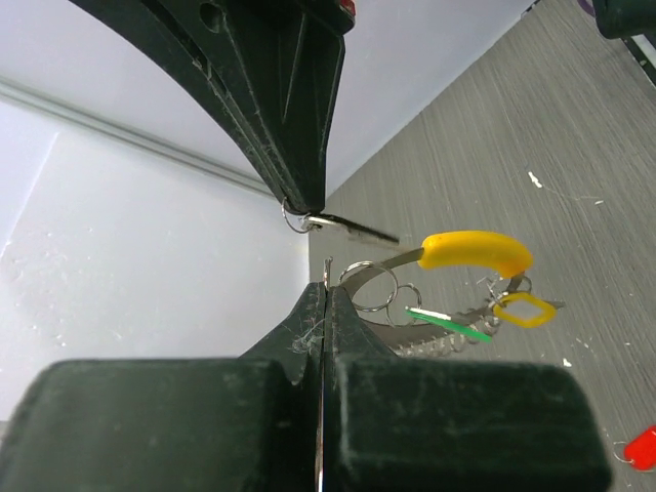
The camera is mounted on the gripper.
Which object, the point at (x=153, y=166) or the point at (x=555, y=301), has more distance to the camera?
the point at (x=153, y=166)
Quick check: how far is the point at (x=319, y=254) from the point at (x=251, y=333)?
24.3 cm
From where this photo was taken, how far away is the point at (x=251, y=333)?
83.1 cm
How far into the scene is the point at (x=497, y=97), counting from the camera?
62.0 cm
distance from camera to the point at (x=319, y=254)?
95.0 cm
